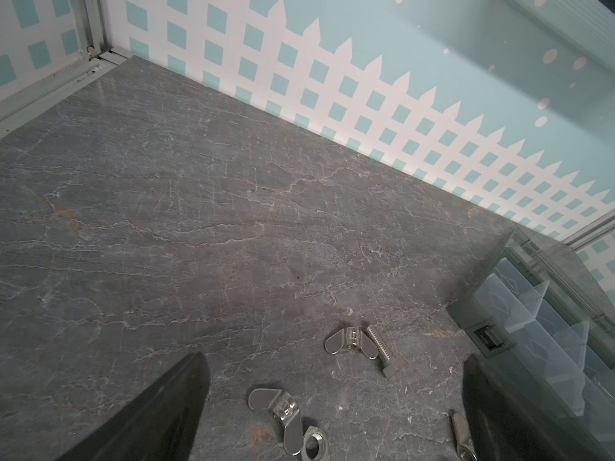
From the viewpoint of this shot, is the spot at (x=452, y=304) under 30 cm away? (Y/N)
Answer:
N.
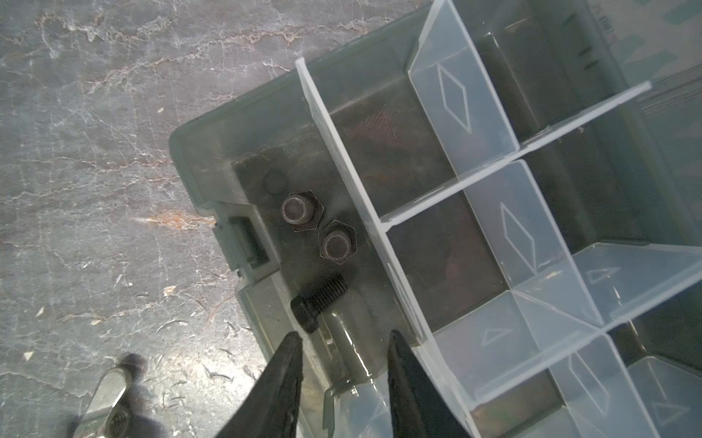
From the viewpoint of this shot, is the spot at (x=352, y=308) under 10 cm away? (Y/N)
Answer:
N.
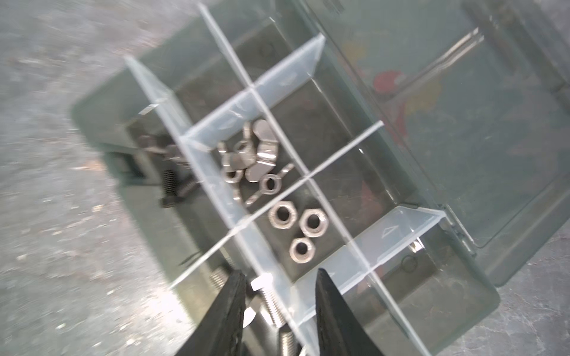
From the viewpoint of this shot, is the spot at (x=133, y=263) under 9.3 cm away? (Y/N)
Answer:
N.
